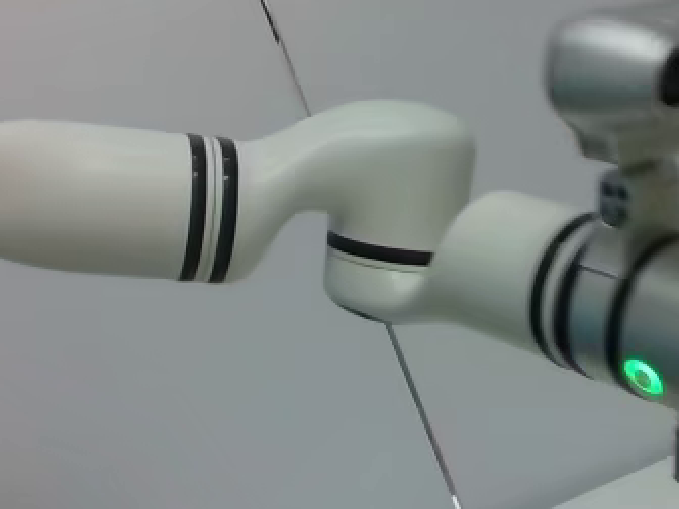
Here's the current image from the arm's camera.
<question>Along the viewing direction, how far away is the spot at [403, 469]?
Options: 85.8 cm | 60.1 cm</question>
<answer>85.8 cm</answer>
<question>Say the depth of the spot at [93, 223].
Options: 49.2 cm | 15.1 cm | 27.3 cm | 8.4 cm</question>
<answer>49.2 cm</answer>
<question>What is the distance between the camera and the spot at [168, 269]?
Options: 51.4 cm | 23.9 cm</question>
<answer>51.4 cm</answer>
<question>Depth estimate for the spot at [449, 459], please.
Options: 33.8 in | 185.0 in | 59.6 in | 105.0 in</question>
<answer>33.8 in</answer>
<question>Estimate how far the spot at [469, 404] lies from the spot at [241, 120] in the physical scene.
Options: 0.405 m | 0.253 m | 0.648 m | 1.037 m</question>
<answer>0.253 m</answer>
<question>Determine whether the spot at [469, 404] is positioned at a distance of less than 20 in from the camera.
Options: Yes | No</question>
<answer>No</answer>
